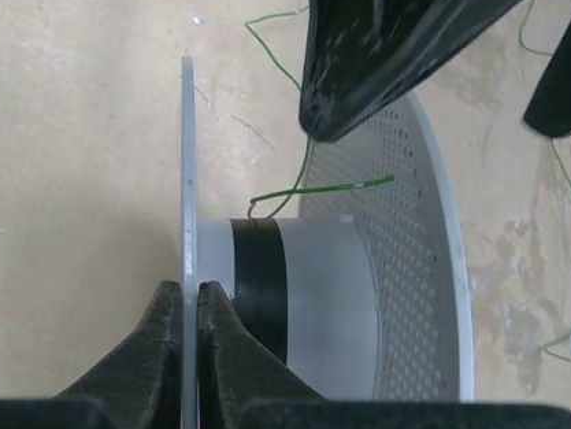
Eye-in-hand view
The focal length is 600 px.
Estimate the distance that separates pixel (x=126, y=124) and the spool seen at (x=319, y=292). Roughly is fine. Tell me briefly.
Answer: They're about 18 centimetres apart.
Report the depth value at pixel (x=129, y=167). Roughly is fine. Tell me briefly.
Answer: About 33 centimetres.
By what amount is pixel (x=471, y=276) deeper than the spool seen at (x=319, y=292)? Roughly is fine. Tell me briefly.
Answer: 25 centimetres.
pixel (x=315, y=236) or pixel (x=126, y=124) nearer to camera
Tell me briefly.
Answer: Pixel (x=315, y=236) is closer to the camera.
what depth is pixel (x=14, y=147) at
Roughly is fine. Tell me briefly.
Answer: 29 centimetres from the camera.
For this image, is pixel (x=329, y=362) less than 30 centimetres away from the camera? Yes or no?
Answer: Yes.
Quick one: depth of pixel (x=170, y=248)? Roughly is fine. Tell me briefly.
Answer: It's about 33 centimetres away.
